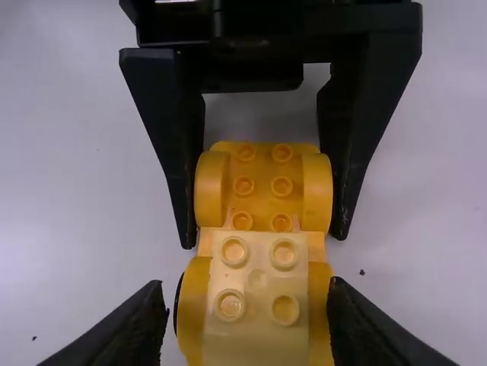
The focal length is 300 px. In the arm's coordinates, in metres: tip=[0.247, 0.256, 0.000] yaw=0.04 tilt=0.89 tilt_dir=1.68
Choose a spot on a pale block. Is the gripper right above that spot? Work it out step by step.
Pale block: pixel (258, 293)
Where the gripper would land: (248, 297)
Gap right in the image: about 0.003 m
Gap up in the image: about 0.002 m
Image right, in the arm's axes = (cos(yaw), sin(yaw)) = (cos(0.04), sin(0.04)) = (0.999, 0.040)
Image up, in the arm's axes = (-sin(yaw), cos(yaw)) = (-0.040, 0.999)
Move = gap right * image right + gap up * image up = 0.003 * (0.999, 0.040) + 0.002 * (-0.040, 0.999) = (0.003, 0.002) m
New position = tip + move = (0.247, 0.256) + (0.003, 0.002) = (0.250, 0.258) m
Distance to move = sqrt(0.003^2 + 0.002^2) = 0.004 m
Lined up (within 0.02 m)? 0.004 < 0.02, so yes
